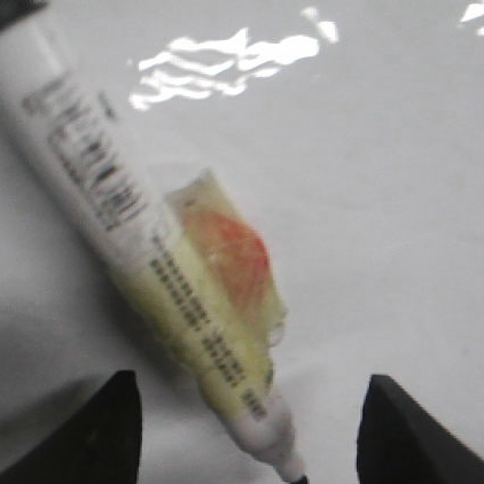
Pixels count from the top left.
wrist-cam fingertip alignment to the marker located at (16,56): Left: 37 mm, up: 69 mm
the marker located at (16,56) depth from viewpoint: 89 mm
